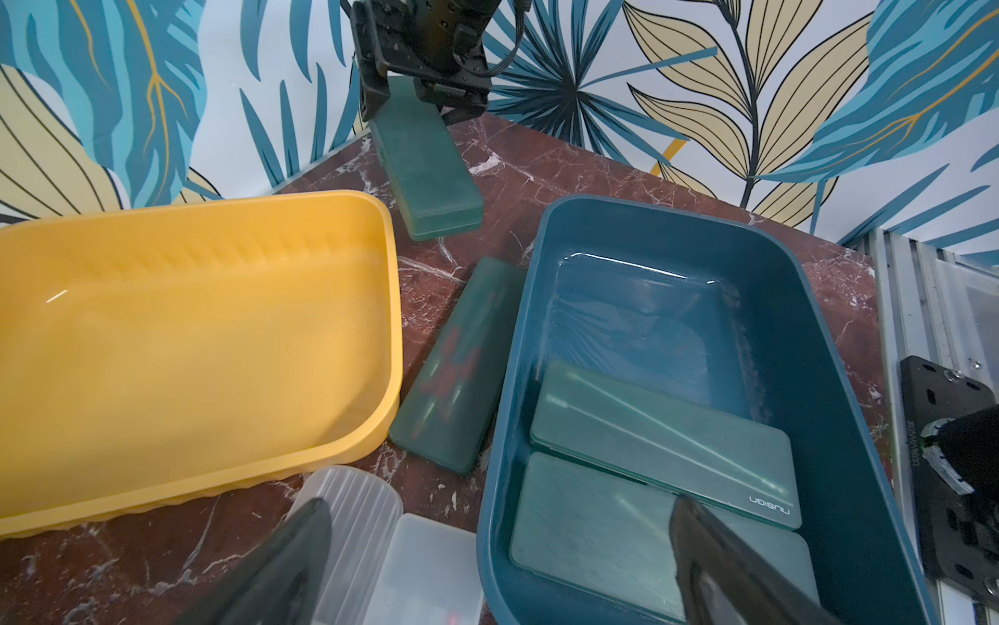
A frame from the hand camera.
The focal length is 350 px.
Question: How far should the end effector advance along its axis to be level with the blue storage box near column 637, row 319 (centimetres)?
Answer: Roughly 26.5 cm.

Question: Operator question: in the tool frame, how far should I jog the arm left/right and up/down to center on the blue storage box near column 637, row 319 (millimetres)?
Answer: You'd move 148 mm to the right and 87 mm down.

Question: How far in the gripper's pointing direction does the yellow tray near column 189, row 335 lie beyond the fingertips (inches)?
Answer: 8.7 in from the fingertips.

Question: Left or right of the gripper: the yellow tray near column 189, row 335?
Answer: Easy: left.

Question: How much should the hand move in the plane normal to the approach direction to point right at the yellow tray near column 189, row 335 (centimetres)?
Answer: The alignment correction needed for the yellow tray near column 189, row 335 in the gripper's frame is 29.1 cm to the left and 7.9 cm down.

